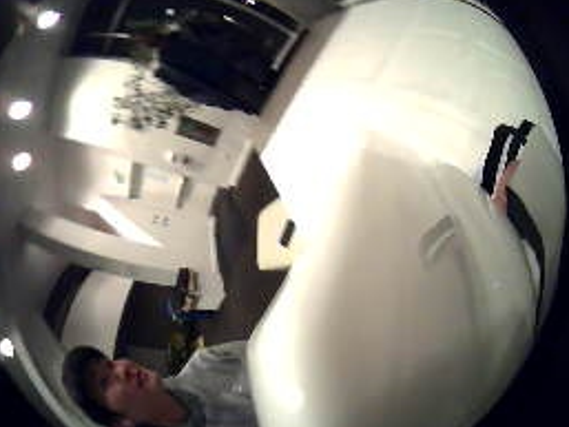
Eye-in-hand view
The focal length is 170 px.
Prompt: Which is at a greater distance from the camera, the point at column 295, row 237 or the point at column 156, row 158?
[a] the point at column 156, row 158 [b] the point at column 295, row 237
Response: a

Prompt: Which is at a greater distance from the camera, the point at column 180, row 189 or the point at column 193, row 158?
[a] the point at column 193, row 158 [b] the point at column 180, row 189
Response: b

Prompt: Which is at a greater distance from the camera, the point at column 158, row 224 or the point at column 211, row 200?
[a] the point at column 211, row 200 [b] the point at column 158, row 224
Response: a

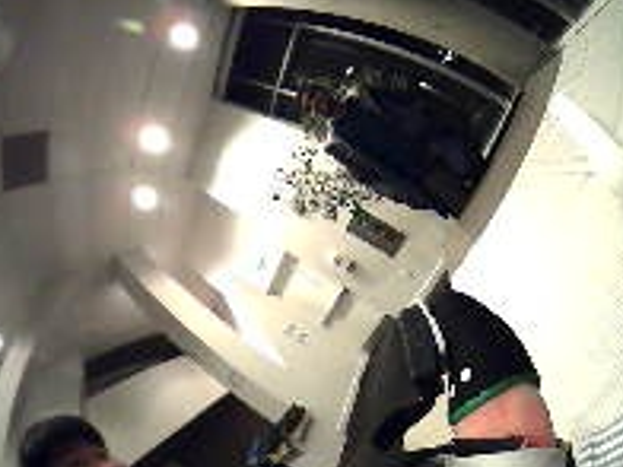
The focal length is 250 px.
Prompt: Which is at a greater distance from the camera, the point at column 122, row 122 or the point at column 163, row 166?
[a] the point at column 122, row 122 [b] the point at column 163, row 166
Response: b

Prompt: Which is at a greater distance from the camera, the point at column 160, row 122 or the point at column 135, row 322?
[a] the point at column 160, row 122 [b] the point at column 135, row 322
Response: b

